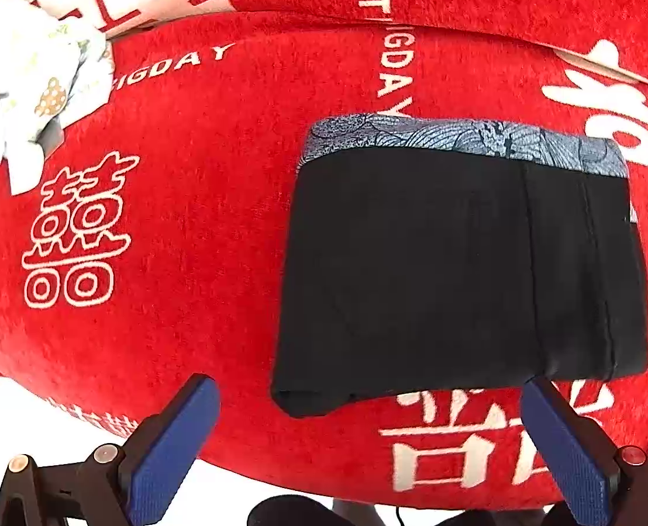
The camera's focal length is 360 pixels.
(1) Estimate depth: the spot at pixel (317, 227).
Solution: about 0.232 m
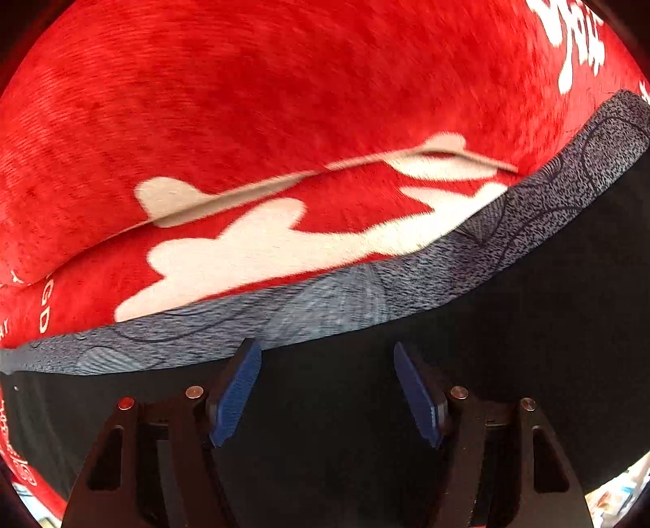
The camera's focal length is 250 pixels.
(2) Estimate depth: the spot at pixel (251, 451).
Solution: about 0.106 m
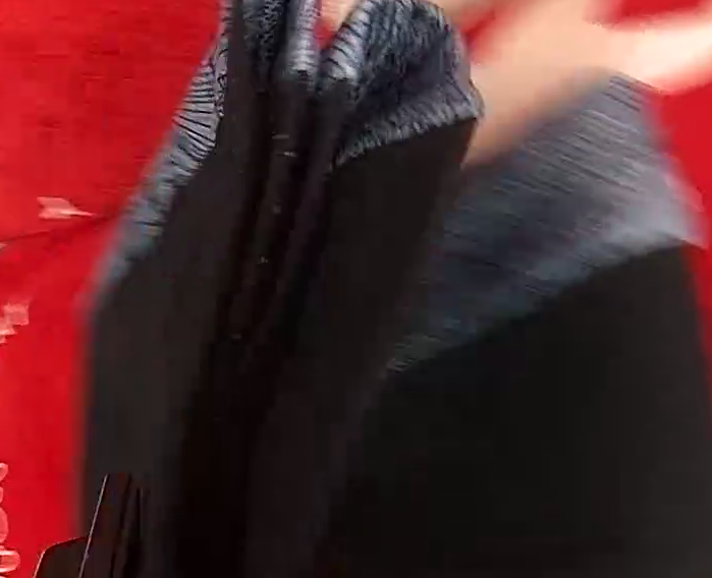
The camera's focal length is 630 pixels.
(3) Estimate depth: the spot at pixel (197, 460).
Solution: about 0.094 m
